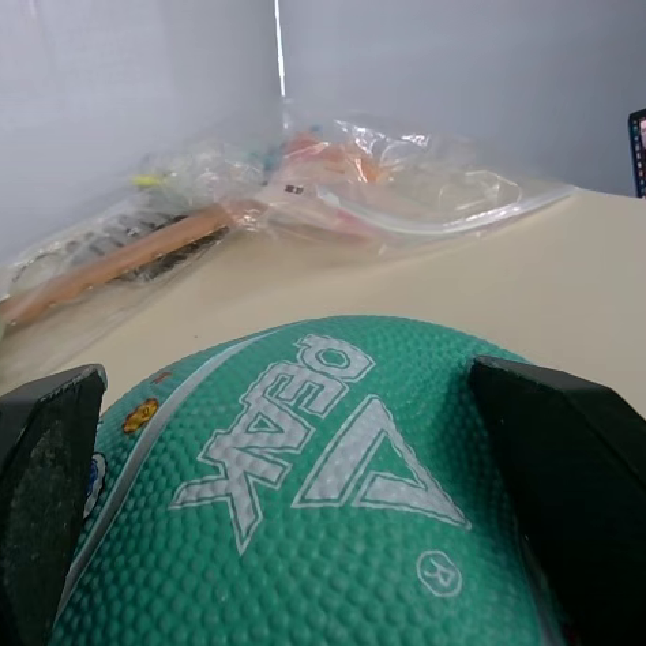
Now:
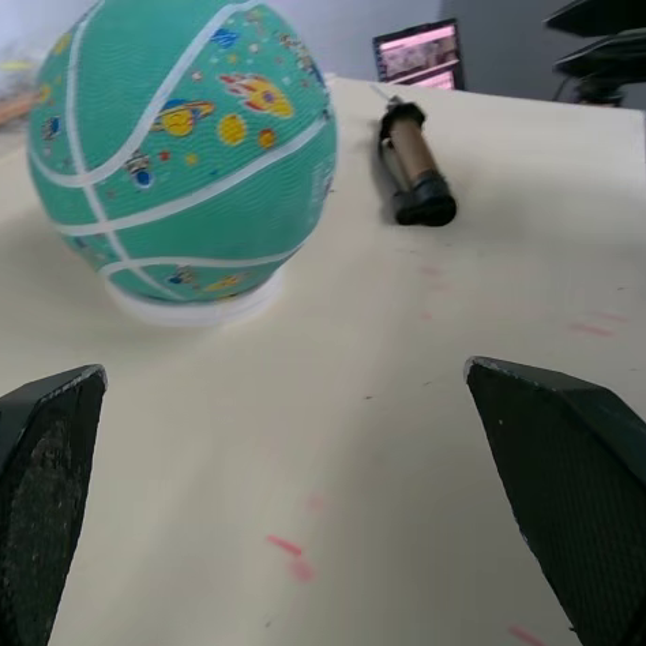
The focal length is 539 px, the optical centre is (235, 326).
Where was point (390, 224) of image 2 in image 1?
out of view
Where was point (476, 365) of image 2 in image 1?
on the gripper
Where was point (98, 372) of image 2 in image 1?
on the gripper
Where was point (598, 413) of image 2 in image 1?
on the gripper
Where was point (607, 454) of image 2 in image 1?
on the gripper
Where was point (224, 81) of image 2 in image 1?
out of view
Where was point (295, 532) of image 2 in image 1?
out of view
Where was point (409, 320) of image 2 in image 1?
out of view
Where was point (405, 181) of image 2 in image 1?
out of view
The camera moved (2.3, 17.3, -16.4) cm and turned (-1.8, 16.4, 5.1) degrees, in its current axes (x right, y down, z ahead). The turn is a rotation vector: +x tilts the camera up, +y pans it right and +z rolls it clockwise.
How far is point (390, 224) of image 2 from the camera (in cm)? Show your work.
In image 1: out of view, so can't triangulate
Depth by eye ≈ 40.3 cm
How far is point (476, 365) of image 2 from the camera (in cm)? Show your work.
In image 1: it moves with the camera, so can't triangulate
Depth by eye ≈ 9.8 cm
